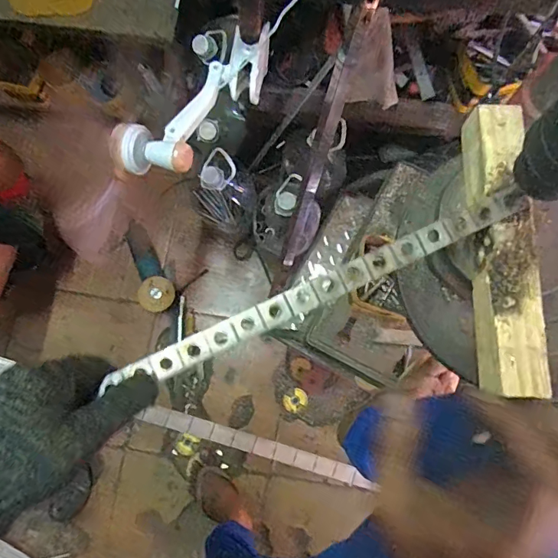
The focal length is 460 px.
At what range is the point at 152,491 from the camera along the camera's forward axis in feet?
4.027

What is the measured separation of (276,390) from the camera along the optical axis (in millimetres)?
1270

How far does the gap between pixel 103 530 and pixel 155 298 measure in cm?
63.2

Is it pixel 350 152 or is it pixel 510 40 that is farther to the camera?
pixel 350 152

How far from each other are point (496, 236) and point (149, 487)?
1.176 meters

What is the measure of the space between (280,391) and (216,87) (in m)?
0.817

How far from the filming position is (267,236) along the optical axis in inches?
43.81

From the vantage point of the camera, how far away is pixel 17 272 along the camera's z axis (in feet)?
3.734

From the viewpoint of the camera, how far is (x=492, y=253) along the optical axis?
350 millimetres

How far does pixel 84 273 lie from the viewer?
1.259m

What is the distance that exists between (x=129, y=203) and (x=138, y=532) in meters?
0.883

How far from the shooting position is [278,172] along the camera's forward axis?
101.7 centimetres

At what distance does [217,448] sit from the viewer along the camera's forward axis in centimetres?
123.3

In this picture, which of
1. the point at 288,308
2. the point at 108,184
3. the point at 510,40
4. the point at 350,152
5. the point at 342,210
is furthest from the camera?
the point at 108,184

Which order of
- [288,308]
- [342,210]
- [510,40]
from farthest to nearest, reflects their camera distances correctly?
1. [342,210]
2. [510,40]
3. [288,308]

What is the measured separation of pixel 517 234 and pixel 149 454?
1.145m

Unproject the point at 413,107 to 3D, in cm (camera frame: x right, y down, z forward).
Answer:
(27.2, -34.6, 91.9)

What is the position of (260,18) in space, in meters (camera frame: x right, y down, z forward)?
(-0.030, -0.428, 0.747)

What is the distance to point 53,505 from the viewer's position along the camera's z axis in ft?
3.857

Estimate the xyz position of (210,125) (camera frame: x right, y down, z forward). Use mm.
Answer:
(-146, -330, 975)

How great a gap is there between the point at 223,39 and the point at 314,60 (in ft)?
0.710

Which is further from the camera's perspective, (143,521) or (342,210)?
(143,521)

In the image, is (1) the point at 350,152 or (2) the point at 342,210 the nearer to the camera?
(1) the point at 350,152
